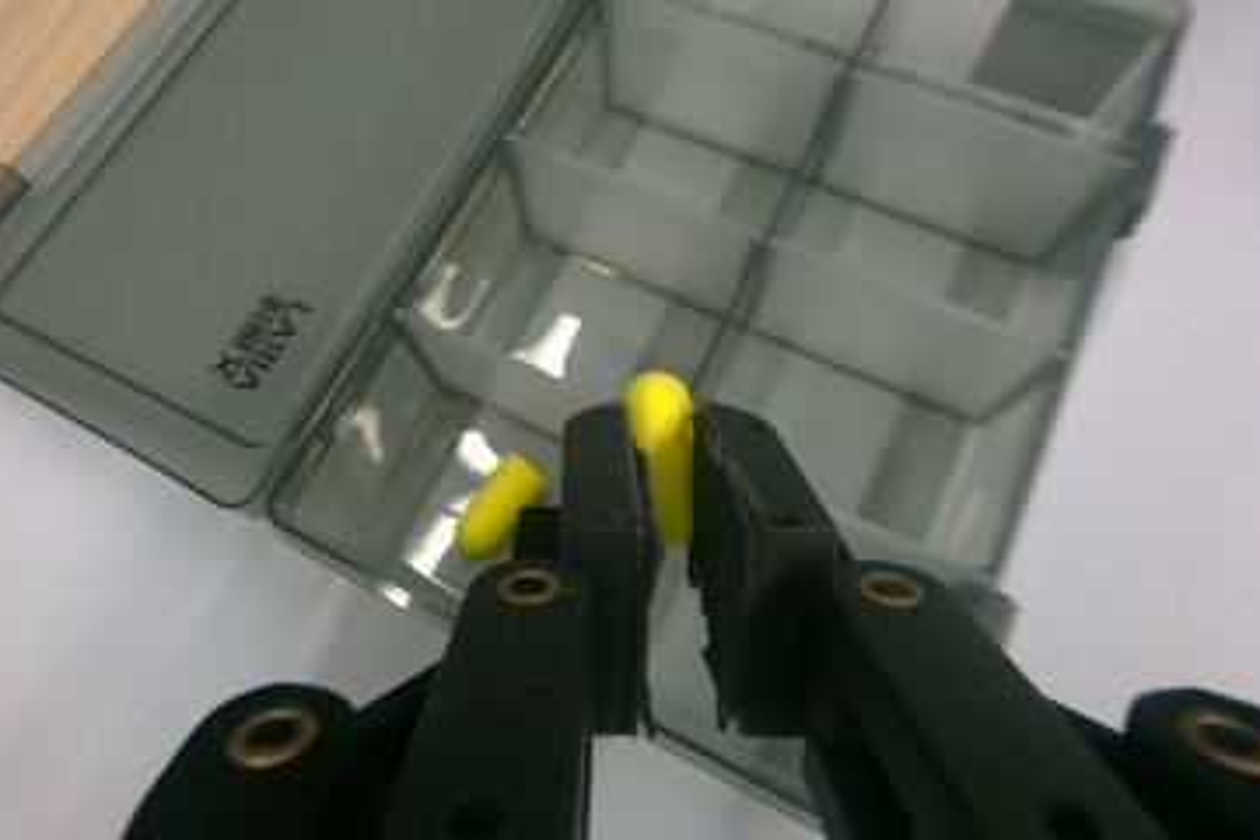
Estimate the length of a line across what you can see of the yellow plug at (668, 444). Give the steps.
True span ≈ 2.1 cm
Edge pixels: (651, 374), (692, 537)
Span in the image = √((692 − 651)² + (537 − 374)²) = 168 px
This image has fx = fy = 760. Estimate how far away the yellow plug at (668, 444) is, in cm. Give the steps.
Depth = focal length × true span / span in the image = 760 × 2.1 / 168 = 9.5 cm
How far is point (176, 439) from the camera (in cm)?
18.4
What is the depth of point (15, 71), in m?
0.254
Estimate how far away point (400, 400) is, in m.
0.183
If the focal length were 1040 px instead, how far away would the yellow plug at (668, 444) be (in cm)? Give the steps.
Depth = focal length × true span / span in the image = 1040 × 2.1 / 168 = 13.0 cm
